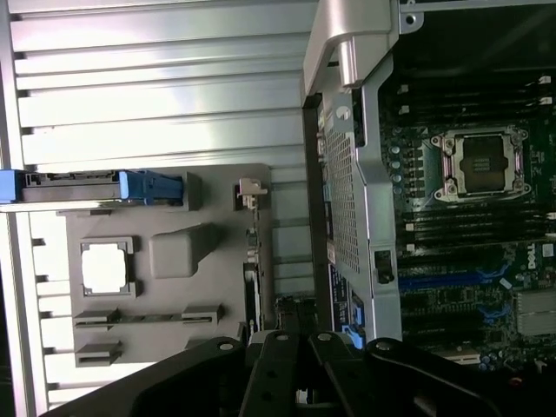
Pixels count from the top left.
**Question:** Is the gpu at (252, 260) less than 60 cm from the camera?
[A] Yes [B] No
**Answer:** A

**Question:** Is the point at (89, 149) less than 20 cm from the camera?
[A] Yes [B] No
**Answer:** B

**Question:** Is the point at (262, 326) less than 54 cm from the camera?
[A] Yes [B] No
**Answer:** A

**Question:** Is the point at (299, 174) less than 70 cm from the camera?
[A] Yes [B] No
**Answer:** A

**Question:** Is the point at (35, 110) less than 70 cm from the camera?
[A] No [B] Yes
**Answer:** B

**Question:** Is the point at (318, 21) less than 9 cm from the camera?
[A] Yes [B] No
**Answer:** B

**Question:** Could you check if the point at (497, 162) is closer to the camera than 80 cm?
[A] Yes [B] No
**Answer:** A

**Question:** Where along the depth axis is the point at (192, 287), counting from the camera?
[A] 78.6 cm [B] 16.9 cm [C] 36.4 cm [D] 7.8 cm
**Answer:** C

